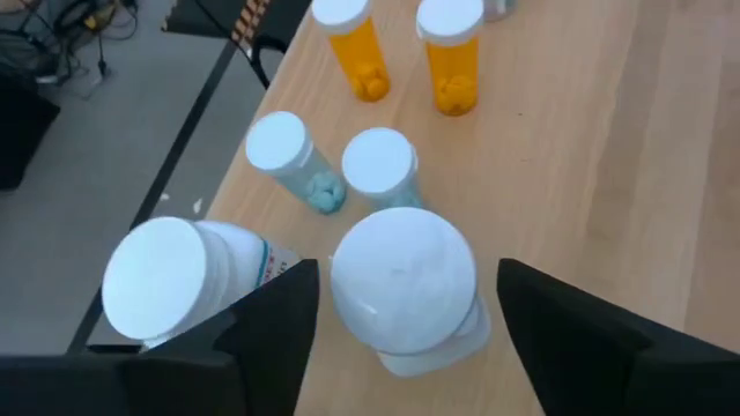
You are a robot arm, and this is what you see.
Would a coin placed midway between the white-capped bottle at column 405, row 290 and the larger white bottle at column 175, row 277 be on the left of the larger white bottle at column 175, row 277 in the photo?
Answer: No.
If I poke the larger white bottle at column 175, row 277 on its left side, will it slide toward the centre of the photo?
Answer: Yes.
